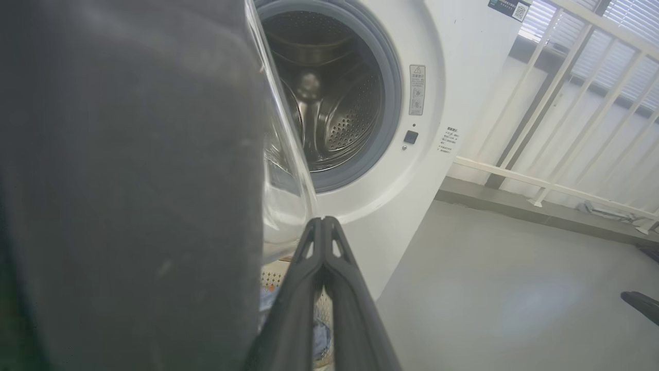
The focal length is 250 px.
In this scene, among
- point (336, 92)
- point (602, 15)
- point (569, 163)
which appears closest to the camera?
point (336, 92)

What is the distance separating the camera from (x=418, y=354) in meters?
0.577

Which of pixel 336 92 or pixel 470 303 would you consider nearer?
pixel 336 92

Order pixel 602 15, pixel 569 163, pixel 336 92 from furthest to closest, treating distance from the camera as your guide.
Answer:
1. pixel 569 163
2. pixel 602 15
3. pixel 336 92

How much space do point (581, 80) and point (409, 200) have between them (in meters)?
1.153

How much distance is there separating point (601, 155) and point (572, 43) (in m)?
0.579

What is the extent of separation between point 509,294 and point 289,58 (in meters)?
0.991

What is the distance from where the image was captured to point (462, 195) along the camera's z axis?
4.397 feet

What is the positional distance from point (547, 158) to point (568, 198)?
0.927ft

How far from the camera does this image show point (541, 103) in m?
1.097

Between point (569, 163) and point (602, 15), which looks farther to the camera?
point (569, 163)

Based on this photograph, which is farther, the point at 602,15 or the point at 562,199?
the point at 562,199

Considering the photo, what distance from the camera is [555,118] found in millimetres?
1119

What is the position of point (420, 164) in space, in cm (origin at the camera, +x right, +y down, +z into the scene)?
(17.3, -2.5, 47.7)

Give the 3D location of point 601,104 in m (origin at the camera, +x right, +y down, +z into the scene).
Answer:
(1.206, -0.323, 1.056)

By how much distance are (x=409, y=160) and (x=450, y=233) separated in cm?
76.8

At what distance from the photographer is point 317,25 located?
1.247 ft

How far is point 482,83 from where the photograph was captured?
16.44 inches

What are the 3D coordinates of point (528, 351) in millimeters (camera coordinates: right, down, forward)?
(537, 465, 649)

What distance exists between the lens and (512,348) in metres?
0.650

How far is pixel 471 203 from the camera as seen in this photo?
1363 mm

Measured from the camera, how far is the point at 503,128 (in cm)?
120.1

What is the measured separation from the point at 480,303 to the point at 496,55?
71.9cm
